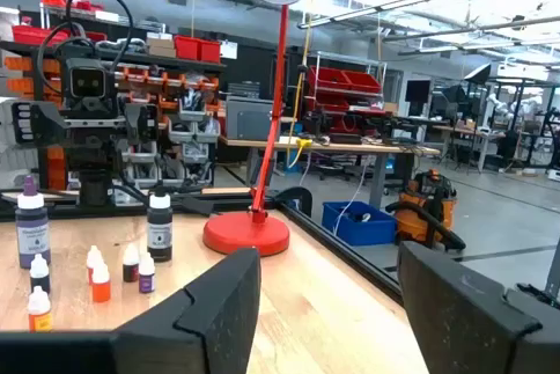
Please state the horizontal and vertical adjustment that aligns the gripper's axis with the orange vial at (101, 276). Left 231 mm, then down 180 mm.
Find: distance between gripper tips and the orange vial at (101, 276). Around 396 mm.
